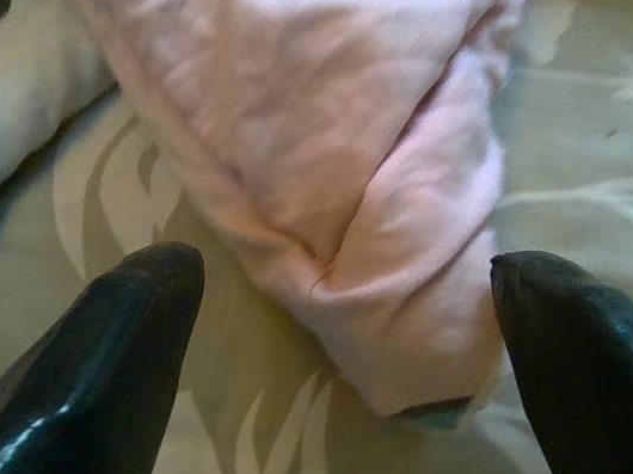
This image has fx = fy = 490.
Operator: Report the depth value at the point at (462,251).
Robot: Roughly 4.1 inches.
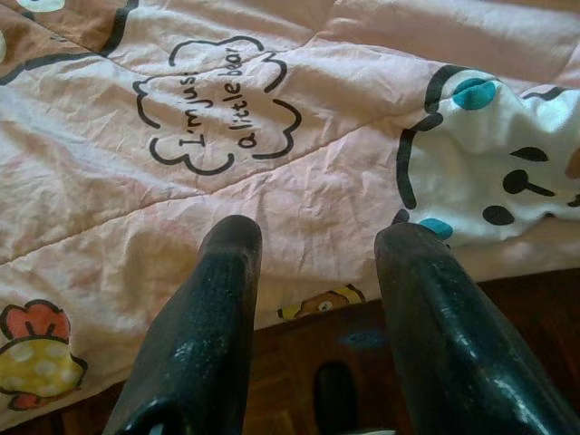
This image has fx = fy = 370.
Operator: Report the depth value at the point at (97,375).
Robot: Roughly 12.5 inches.
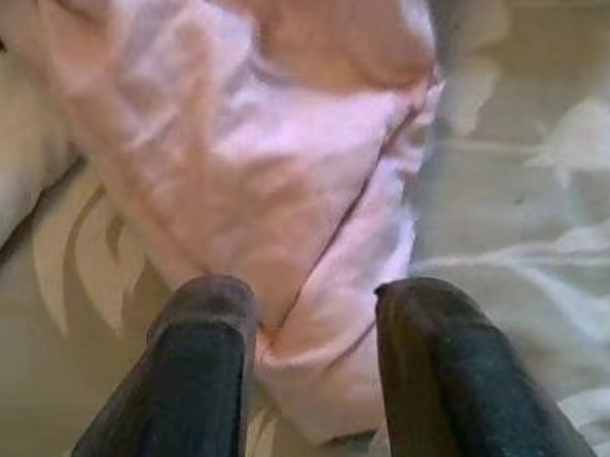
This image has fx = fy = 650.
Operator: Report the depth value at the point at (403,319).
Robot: Roughly 3.5 inches.
